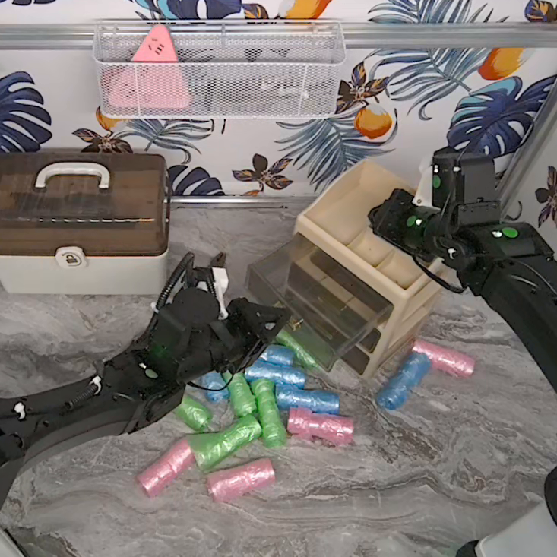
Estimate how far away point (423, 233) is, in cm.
71.1
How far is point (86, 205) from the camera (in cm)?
110.3
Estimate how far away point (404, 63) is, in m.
1.025
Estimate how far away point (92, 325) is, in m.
1.042
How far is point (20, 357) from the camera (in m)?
1.003
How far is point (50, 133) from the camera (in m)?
1.153
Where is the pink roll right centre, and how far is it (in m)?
(334, 430), 0.887 m
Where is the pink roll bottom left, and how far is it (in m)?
(166, 466), 0.860 m
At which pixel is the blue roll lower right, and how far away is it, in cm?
(287, 397), 91.8 cm
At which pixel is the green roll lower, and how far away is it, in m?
(207, 449), 0.860 m
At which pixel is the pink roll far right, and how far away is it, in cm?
(448, 360), 96.8 cm
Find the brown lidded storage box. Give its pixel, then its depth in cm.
(41, 227), 97.5 cm
